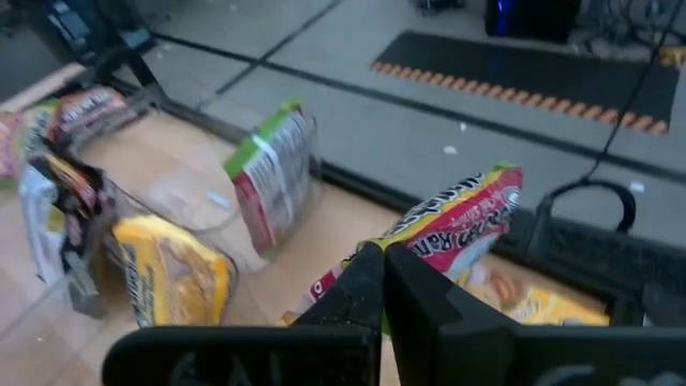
how far the pink-and-yellow packet seen at x=435, y=241 from the spot at x=69, y=356 They're about 411 mm apart.
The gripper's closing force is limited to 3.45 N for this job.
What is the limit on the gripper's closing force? 3.45 N.
how far away is the spot at x=399, y=157 from the spot at x=358, y=307 About 1585 mm apart.
What's the depth to the pink-green packet seen at x=272, y=171? 309 mm, roughly.
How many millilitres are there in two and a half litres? There are 2,500 millilitres in two and a half litres.
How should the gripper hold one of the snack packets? Gently, without crushing or tearing it.
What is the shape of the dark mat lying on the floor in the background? The mat is roughly rectangular, with a row of toothed notches along one edge.
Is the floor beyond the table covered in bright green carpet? No, the floor beyond the table is grey with dark lines across it.
